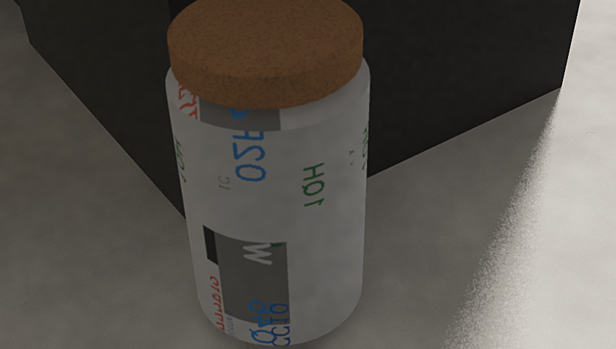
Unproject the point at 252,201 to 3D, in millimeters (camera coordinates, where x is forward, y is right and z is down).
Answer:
(257, -19, 9)

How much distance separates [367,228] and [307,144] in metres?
0.13

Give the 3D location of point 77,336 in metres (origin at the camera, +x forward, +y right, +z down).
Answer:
(0.316, -0.097, 0.068)

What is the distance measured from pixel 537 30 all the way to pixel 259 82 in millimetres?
245

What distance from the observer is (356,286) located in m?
0.31

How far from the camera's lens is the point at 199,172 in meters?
0.26

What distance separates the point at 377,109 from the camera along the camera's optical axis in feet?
1.23

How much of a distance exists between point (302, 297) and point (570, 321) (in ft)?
0.39

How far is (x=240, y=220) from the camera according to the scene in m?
0.26

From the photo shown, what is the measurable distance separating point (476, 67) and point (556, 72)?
0.08 m

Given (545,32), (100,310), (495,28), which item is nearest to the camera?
(100,310)

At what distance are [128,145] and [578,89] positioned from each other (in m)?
0.27

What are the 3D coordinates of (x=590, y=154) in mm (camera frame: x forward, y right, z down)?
(411, 156, -11)

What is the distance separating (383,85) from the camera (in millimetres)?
369

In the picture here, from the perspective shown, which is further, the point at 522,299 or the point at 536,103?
the point at 536,103

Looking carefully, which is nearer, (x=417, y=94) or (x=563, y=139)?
(x=417, y=94)

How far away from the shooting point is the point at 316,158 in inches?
9.85

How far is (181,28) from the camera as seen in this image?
25.2cm

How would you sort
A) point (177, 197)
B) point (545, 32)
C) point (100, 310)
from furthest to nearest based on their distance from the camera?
point (545, 32) > point (177, 197) > point (100, 310)

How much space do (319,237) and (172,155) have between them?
4.23 inches

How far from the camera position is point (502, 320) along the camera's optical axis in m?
0.32

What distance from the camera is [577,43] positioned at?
0.51 m
